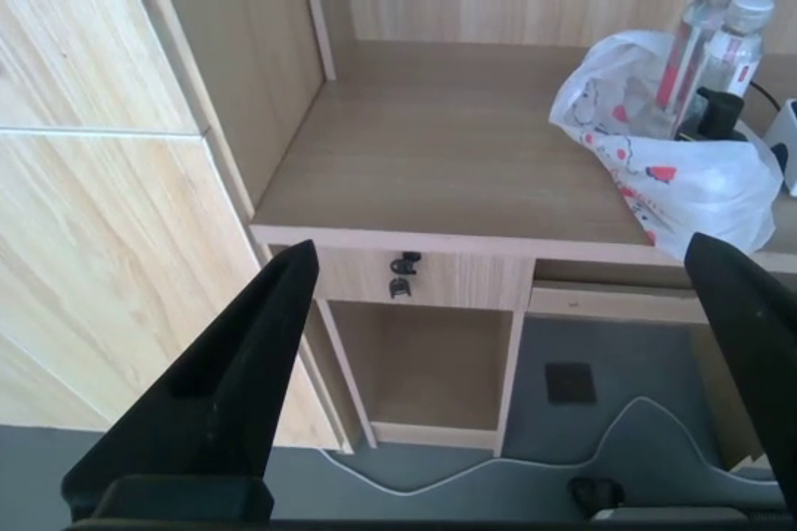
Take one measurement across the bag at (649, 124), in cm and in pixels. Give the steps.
Physical size: about 30.3 cm
Edges: (588, 53), (756, 248)
Size in the image = sqrt((756 - 588)^2 + (248 - 53)^2) = 257 px
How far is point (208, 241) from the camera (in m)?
0.541
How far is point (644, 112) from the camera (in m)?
0.608
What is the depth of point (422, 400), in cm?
98.5
